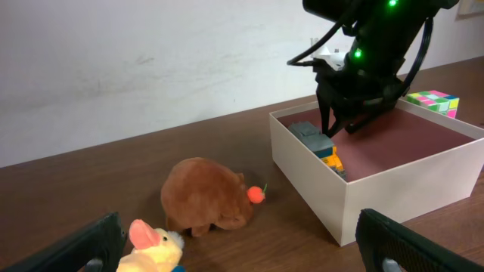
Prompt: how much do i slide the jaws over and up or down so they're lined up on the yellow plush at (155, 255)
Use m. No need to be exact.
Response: Left 0.09 m; down 0.14 m

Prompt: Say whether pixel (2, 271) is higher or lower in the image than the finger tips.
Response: Lower

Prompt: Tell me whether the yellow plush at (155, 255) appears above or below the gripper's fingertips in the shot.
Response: Below

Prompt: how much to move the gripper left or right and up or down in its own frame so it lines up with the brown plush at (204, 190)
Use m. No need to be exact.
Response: Left 0.04 m; down 0.11 m

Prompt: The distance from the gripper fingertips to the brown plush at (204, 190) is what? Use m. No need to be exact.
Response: 0.20 m

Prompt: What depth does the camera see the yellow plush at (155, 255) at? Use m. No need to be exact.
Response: 0.24 m

